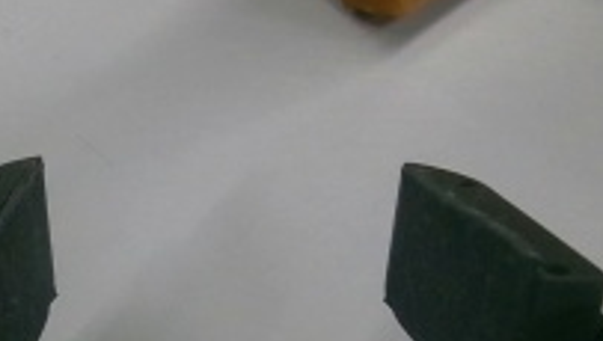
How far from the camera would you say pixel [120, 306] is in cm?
Depth: 13.2 cm.
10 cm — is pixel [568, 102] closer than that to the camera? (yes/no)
No.
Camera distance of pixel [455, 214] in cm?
I'd estimate 9.5 cm.
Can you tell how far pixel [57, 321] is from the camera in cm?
Its depth is about 12.6 cm.
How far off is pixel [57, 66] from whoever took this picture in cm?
I'd estimate 16.7 cm.
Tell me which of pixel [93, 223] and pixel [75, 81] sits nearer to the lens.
It looks like pixel [93, 223] is nearer.
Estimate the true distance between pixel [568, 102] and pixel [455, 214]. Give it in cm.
Looks like 12.7 cm.
